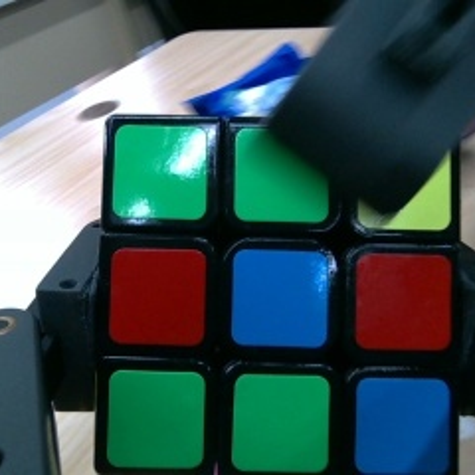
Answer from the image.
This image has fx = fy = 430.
How far away from the viewer does the cube located at (278, 297) sit? Measure in centimeters. Round it.
Approx. 7 cm.
